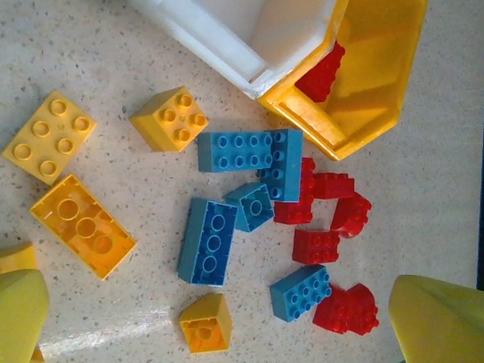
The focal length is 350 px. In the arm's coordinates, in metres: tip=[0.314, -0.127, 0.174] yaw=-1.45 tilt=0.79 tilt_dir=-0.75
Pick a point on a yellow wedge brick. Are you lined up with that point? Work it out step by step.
Yellow wedge brick: at (205, 322)
Where the gripper would land if lowered straight down: (74, 221)
Offset right in the picture ≈ 0.097 m
Offset up in the picture ≈ -0.087 m
Picture right, in the arm's axes = (cos(yaw), sin(yaw)) = (cos(-1.45), sin(-1.45)) = (0.121, -0.993)
Picture up, in the arm's axes = (-sin(yaw), cos(yaw)) = (0.993, 0.121)
Move = offset right · picture right + offset up · picture up = 0.097 · (0.121, -0.993) + (-0.087) · (0.993, 0.121) = (-0.075, -0.107) m
Target = tip + move = (0.314, -0.127) + (-0.075, -0.107) = (0.239, -0.234) m
Length of the move = √((-0.075)² + (-0.107)²) = 0.131 m
Lined up (within 0.02 m)? 0.131 ≥ 0.02, so no
